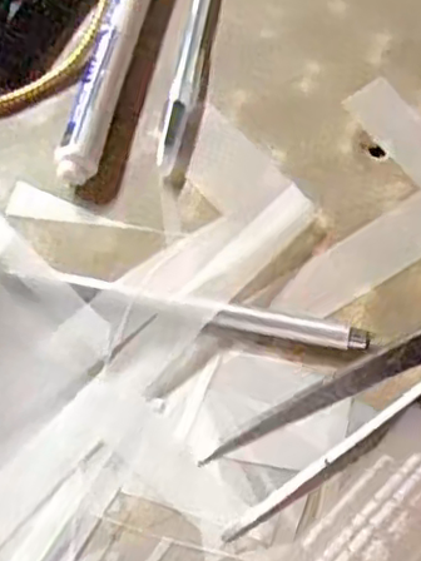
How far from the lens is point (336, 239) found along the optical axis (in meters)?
0.27

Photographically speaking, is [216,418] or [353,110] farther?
[353,110]

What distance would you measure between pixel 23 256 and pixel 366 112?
139 millimetres

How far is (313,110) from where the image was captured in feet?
0.96

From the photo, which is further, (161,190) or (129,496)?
(161,190)

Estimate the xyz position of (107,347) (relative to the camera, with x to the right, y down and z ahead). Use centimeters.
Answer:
(-3.4, 2.2, 25.0)

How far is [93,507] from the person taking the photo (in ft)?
0.75

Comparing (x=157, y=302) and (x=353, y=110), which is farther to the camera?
(x=353, y=110)

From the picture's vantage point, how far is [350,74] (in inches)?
11.78

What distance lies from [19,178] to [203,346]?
100mm

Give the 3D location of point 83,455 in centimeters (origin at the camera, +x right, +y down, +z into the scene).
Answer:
(-3.9, 5.5, 23.7)

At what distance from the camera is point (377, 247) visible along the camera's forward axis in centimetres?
26.4

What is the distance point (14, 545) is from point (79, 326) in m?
0.07

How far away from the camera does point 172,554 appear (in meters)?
0.22

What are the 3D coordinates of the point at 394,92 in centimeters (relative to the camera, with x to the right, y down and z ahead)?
(7.2, -7.4, 29.3)

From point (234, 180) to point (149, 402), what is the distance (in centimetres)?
8.9

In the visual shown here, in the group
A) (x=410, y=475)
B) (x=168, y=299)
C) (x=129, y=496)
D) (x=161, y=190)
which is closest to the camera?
(x=410, y=475)

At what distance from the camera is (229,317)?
0.820ft

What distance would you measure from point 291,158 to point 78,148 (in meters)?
0.08

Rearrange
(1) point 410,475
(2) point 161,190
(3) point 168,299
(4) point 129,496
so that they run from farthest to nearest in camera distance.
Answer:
(2) point 161,190
(3) point 168,299
(4) point 129,496
(1) point 410,475

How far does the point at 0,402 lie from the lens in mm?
247

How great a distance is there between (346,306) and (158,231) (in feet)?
0.24

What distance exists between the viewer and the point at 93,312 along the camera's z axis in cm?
25.4
